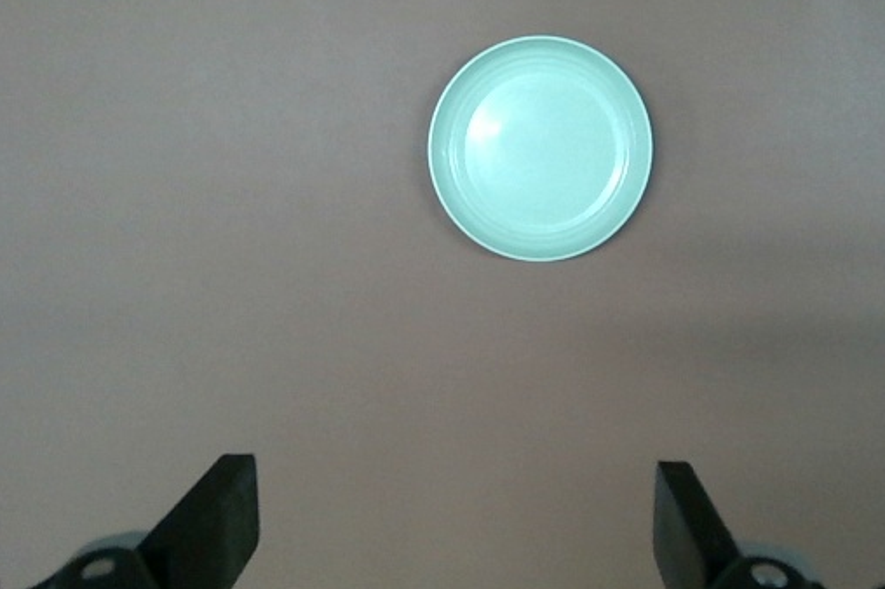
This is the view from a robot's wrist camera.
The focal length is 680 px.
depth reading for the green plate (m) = 0.621
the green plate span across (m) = 0.198
